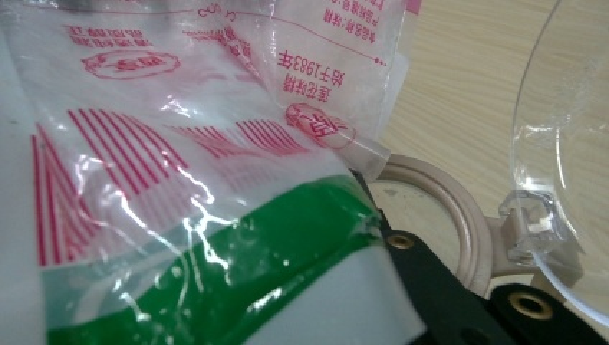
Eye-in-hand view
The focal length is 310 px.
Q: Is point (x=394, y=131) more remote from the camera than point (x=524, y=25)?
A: no
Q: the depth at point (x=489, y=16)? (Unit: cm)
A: 32.8 centimetres
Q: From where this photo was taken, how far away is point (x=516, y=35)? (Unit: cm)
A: 29.8 centimetres
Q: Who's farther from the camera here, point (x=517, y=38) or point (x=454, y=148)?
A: point (x=517, y=38)
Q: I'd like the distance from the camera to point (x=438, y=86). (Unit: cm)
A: 28.2 centimetres
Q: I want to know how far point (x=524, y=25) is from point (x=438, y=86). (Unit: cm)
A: 11.7 centimetres
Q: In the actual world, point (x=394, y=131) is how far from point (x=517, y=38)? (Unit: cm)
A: 16.0 centimetres
